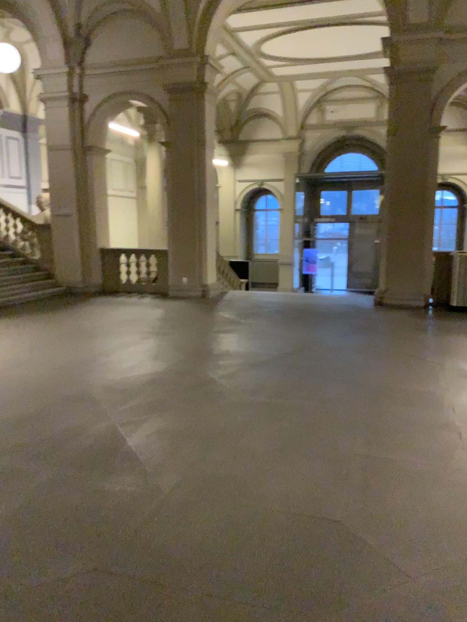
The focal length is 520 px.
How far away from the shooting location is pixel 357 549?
2.50 meters

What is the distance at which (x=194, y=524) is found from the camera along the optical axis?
270 cm

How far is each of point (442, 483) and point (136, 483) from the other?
184 cm

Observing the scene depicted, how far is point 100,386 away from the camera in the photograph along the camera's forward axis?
492 centimetres

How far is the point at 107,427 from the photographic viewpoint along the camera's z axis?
13.0 feet

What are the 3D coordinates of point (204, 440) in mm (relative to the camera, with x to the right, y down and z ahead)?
(-204, 982, 3758)

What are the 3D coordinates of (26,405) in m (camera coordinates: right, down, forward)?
(-1.75, 0.86, 4.41)

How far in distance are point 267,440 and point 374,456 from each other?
2.47ft

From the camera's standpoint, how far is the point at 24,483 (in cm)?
313

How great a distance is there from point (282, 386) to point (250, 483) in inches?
74.6

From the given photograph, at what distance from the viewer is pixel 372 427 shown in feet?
13.0

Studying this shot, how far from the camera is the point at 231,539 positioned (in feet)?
8.46

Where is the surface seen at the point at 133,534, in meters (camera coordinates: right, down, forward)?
(-0.50, 1.16, 2.62)

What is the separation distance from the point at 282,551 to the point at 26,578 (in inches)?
45.7

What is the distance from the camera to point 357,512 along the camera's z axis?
111 inches

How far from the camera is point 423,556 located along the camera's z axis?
8.01 ft
